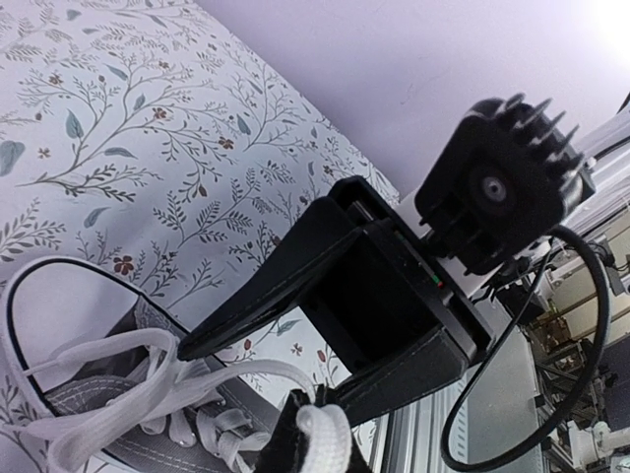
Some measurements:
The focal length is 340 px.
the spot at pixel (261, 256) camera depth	279 mm
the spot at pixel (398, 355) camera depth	108 mm
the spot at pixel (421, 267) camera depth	130 mm
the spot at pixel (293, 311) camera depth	270 mm
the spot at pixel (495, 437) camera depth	384 mm
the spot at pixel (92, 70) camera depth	244 mm
